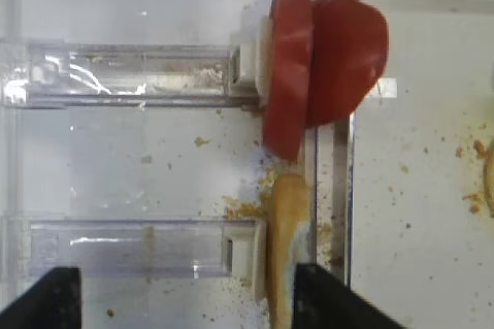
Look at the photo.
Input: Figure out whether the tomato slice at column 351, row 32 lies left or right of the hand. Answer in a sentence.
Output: With respect to the fingers, the tomato slice at column 351, row 32 is located on the right.
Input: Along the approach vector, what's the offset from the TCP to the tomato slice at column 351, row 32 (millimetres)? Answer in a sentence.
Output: Along where the gripper points, the separation between its tips and the tomato slice at column 351, row 32 is 137 millimetres.
